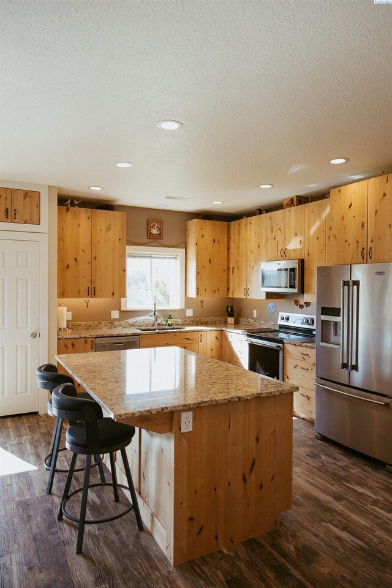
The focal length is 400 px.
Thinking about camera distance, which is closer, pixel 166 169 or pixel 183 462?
pixel 183 462

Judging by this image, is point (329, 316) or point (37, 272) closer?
point (329, 316)

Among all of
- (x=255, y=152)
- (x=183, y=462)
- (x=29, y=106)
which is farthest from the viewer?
(x=255, y=152)

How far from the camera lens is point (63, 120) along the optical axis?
107 inches

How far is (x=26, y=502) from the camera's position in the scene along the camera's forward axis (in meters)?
2.72

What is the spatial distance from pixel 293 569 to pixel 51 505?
1613mm

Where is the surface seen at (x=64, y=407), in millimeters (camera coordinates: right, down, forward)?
(-691, 594, 2080)

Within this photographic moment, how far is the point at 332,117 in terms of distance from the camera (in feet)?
8.61

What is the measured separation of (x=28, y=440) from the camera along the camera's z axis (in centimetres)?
381

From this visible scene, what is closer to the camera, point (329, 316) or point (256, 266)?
point (329, 316)

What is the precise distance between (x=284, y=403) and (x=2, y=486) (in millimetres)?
2188

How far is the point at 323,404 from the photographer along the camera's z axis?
12.7ft

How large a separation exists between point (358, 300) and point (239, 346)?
222 cm

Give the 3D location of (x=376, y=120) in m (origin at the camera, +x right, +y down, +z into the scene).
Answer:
(1.21, -1.17, 2.66)

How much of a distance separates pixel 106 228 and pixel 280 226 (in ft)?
7.49

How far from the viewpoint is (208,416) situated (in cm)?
217

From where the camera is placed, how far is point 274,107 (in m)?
2.49

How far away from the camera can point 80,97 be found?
2.39m

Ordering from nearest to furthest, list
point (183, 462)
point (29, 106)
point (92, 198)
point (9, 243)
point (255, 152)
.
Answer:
1. point (183, 462)
2. point (29, 106)
3. point (255, 152)
4. point (9, 243)
5. point (92, 198)

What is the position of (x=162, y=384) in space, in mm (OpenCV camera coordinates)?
(-206, 550, 2395)

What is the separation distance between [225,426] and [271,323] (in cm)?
366

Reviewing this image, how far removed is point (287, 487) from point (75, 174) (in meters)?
3.46

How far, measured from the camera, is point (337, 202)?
3.90 meters
